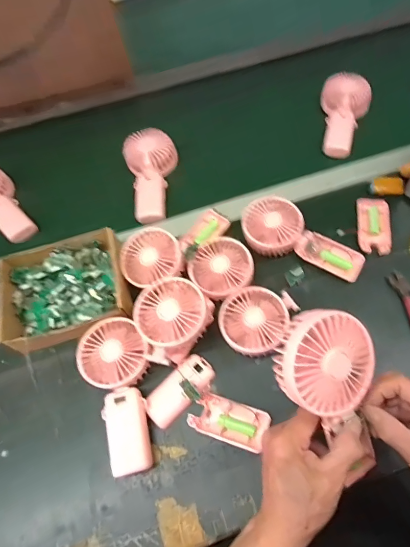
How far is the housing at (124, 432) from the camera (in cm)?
44.0
